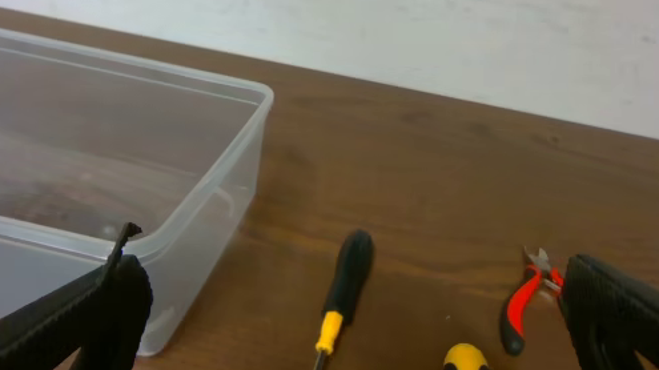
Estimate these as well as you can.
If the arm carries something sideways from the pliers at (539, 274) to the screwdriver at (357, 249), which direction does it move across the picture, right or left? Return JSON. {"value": "left"}
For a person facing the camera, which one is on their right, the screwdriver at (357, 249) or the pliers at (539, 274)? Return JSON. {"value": "the screwdriver"}
